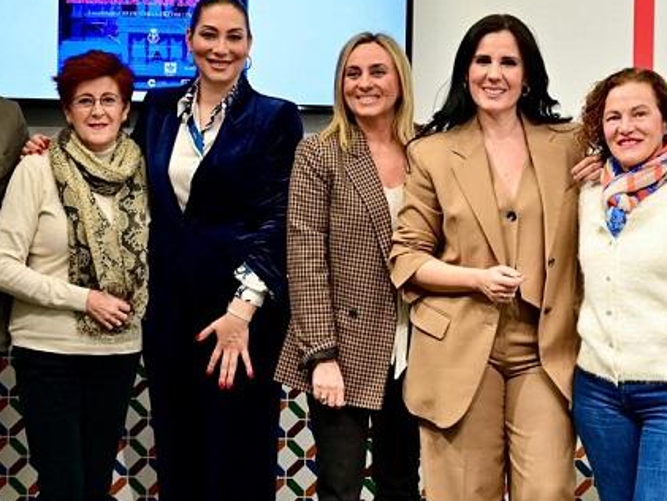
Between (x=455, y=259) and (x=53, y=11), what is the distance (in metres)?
1.84

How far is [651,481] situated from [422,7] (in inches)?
76.2

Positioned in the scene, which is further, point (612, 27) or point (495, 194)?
point (612, 27)

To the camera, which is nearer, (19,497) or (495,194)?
(495,194)

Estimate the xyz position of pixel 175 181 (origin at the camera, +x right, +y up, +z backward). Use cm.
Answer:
(-40, 17, -303)

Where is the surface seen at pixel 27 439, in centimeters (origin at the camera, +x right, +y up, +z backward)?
(-81, -50, -325)

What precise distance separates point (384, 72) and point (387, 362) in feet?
2.26

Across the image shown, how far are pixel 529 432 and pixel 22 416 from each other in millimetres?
1399

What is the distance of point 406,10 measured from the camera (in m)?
3.88

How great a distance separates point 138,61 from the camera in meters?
3.90

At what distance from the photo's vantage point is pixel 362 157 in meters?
2.87

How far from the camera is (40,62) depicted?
389cm

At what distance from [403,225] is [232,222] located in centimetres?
50

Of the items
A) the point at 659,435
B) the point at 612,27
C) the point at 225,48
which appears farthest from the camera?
the point at 612,27

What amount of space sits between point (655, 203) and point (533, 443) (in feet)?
1.92

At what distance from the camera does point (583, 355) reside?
2.66 metres

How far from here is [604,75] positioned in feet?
13.2

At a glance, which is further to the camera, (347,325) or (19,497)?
(19,497)

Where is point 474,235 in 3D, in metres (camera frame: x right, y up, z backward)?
(0.31, 0.03, -2.69)

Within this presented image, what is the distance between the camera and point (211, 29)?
3.03m

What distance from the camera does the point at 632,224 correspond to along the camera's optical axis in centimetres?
260

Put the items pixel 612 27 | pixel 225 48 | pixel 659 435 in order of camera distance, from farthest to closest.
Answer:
pixel 612 27 → pixel 225 48 → pixel 659 435

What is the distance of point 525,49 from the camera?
108 inches
